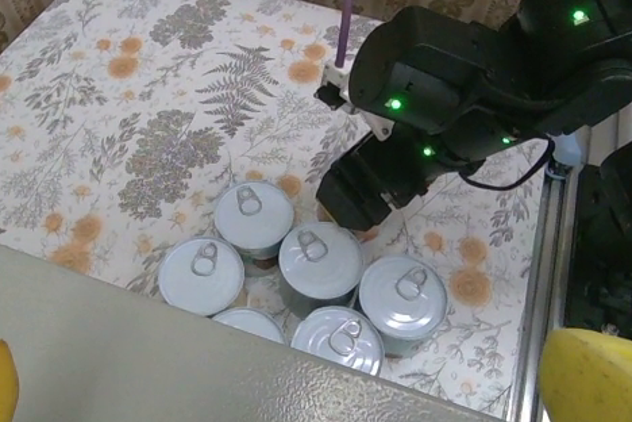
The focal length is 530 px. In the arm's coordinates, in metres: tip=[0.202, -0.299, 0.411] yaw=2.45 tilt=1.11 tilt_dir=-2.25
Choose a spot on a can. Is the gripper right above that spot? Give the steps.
Can: at (335, 333)
Where the gripper would land: (281, 418)
Gap right in the image: about 0.042 m
Gap up in the image: about 0.125 m
Image right, in the arm's axes = (cos(yaw), sin(yaw)) = (cos(2.45), sin(2.45)) = (-0.770, 0.638)
Image up, in the arm's axes = (-sin(yaw), cos(yaw)) = (-0.638, -0.770)
Move = gap right * image right + gap up * image up = 0.042 * (-0.770, 0.638) + 0.125 * (-0.638, -0.770) = (-0.112, -0.069) m
Goal = tip + move = (0.202, -0.299) + (-0.112, -0.069) = (0.090, -0.368) m
Distance to move = sqrt((-0.112)^2 + (-0.069)^2) = 0.132 m
Lined up (within 0.02 m)? 0.132 >= 0.02, so no
